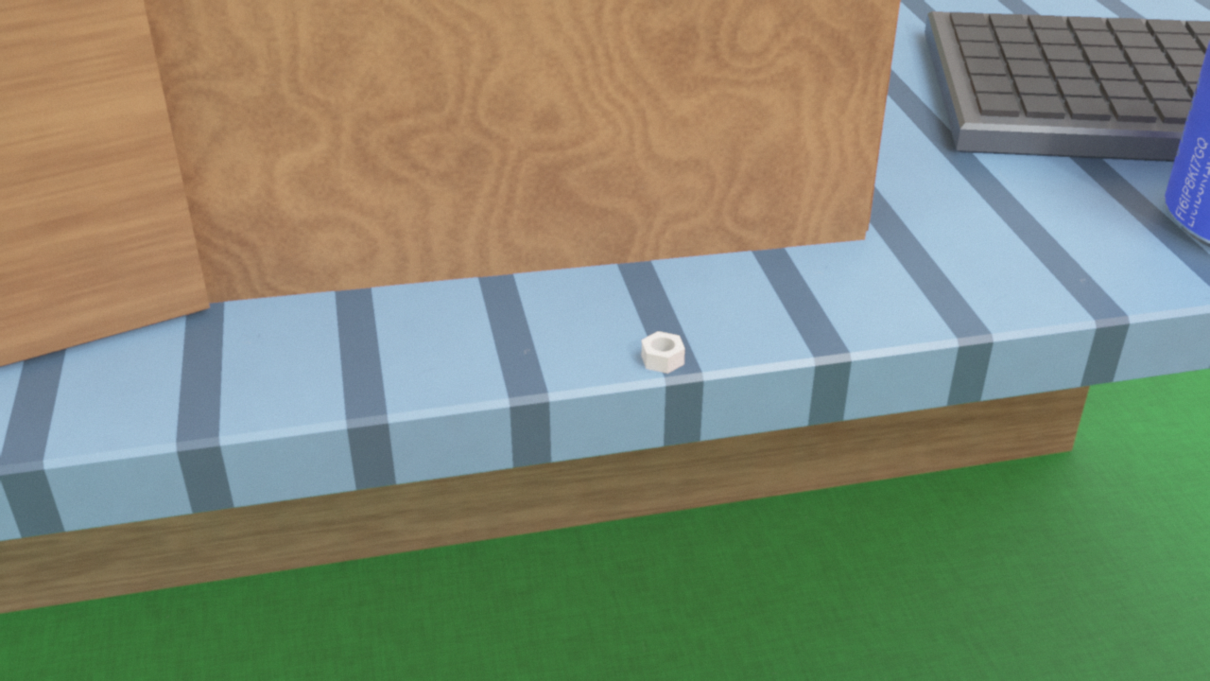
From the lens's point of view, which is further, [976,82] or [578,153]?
[976,82]

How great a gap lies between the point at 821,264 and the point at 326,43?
7.71 inches

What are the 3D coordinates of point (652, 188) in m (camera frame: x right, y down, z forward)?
(0.017, -0.055, 0.466)

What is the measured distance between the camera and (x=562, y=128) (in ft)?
1.462

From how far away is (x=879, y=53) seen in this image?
1.479ft

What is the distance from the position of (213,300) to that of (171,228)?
0.038m

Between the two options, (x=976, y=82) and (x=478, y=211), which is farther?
(x=976, y=82)

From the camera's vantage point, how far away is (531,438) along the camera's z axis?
426 mm

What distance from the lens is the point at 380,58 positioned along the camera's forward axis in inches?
16.51

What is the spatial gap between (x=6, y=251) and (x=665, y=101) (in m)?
0.221

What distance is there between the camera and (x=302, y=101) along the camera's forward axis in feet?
1.389

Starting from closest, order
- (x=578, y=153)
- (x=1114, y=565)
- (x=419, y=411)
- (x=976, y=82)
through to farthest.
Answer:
(x=419, y=411)
(x=578, y=153)
(x=976, y=82)
(x=1114, y=565)

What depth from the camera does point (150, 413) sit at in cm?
41.0

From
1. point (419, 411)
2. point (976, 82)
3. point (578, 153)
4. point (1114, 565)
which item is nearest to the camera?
point (419, 411)

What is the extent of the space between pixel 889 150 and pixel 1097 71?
11.1 cm

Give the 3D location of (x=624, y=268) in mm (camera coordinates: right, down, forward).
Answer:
(7, -27, 480)

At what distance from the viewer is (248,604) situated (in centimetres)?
151.0

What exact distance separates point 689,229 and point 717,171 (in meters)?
0.025

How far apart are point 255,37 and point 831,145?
0.204 metres

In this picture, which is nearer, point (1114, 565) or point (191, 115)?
point (191, 115)

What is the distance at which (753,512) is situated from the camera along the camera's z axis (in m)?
1.638

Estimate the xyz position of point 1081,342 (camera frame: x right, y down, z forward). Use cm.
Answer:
(16.9, 0.1, 45.5)

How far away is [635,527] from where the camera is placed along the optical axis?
161.6 cm
